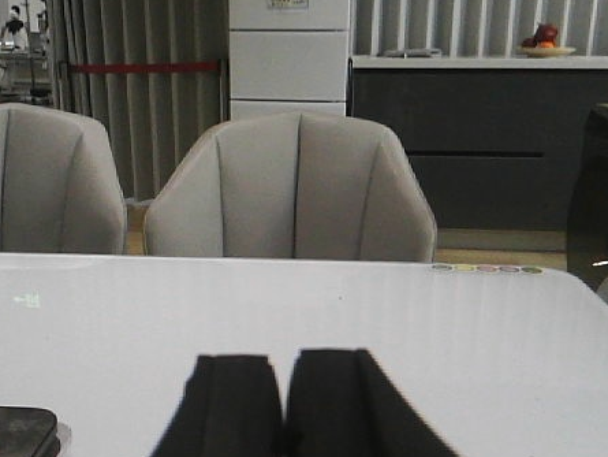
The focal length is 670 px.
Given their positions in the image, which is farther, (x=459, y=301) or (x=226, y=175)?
(x=226, y=175)

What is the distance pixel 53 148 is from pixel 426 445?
3.943 feet

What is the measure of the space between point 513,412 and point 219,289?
0.370 metres

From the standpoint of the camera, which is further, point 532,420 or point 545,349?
point 545,349

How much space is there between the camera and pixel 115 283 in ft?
2.645

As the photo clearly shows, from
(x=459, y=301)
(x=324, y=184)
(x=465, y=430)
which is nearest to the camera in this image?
(x=465, y=430)

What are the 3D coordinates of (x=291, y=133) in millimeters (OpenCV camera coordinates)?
(-22, -172, 1218)

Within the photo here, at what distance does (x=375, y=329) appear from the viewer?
0.700m

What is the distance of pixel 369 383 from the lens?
10.3 centimetres

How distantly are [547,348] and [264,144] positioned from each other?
0.668 meters

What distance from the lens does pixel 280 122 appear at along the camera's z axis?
3.998ft

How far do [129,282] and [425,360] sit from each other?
374 millimetres

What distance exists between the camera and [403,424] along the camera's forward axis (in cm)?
9.1

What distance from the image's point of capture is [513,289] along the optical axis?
2.691 ft

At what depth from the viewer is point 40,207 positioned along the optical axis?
1189 millimetres

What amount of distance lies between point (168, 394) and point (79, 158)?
71.2 centimetres

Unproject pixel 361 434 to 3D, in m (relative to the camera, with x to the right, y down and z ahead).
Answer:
(0.008, 0.028, 0.093)

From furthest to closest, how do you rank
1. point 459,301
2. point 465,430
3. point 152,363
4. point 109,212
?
point 109,212 → point 459,301 → point 152,363 → point 465,430

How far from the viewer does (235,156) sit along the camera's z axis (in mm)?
1190

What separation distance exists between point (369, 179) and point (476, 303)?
42.0 cm

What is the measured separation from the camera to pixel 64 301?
750 millimetres

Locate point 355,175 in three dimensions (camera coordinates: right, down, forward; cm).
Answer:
(8.9, -9.1, 116.3)

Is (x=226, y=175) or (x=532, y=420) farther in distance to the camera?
(x=226, y=175)
